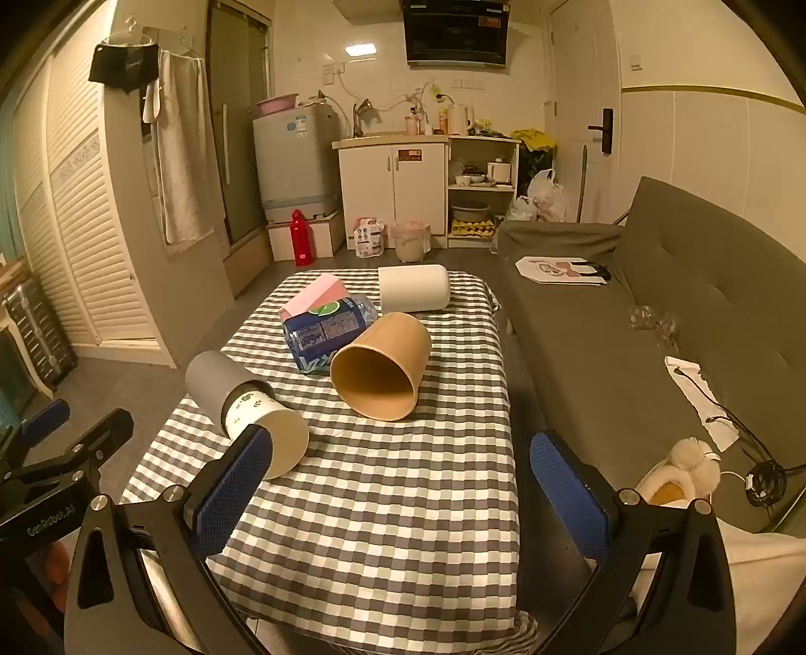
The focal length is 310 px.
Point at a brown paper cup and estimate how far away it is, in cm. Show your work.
Position in the image: (376, 374)
Endpoints: (365, 415), (392, 313)
Apparent span = sqrt((392 - 365)**2 + (415 - 313)**2) = 106 px
Actual span ~ 11.1 cm
Distance = focal length * actual span / apparent span = 310 * 11.1 / 106 = 32.5 cm
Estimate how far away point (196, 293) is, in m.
1.289
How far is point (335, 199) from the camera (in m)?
2.027
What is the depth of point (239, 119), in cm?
142.0
